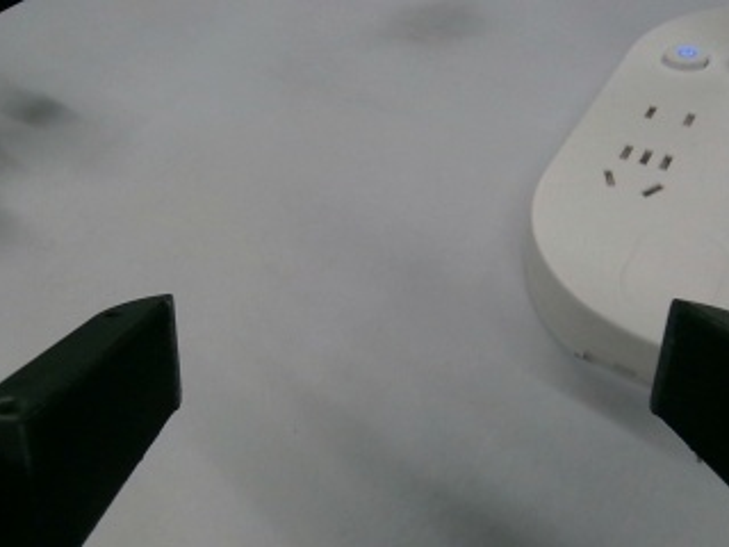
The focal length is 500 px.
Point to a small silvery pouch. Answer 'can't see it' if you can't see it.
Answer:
can't see it
Give the 3D distance separating point [500, 525] and point [677, 377]. Round it. Say it as you would aloud.
Answer:
seven centimetres
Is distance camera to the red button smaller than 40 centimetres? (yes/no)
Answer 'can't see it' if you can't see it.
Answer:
can't see it
Where in the image can you see a small blue-lit button? Answer 'can't see it' if you can't see it.
Answer:
[684, 53]
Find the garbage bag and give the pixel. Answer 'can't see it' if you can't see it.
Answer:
can't see it
